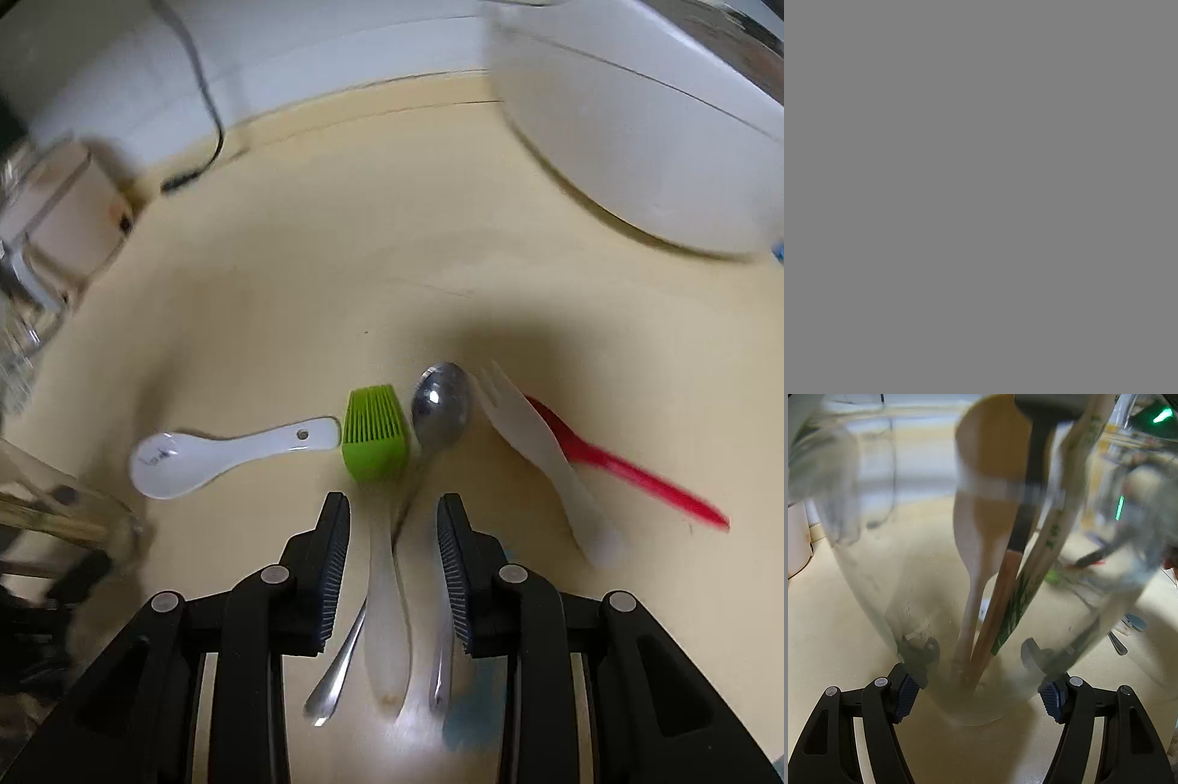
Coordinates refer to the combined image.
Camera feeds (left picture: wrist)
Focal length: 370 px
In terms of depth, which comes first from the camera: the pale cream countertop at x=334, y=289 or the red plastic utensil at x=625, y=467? Should be the red plastic utensil.
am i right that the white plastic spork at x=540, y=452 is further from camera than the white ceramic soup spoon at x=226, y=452 No
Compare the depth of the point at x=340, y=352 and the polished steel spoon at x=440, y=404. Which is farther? That would be the point at x=340, y=352.
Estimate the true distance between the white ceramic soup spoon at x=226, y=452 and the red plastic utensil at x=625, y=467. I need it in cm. That's roughly 21.4 cm.
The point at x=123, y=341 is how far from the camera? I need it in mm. 284 mm, roughly.
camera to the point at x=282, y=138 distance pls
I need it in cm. It's about 38.8 cm away.
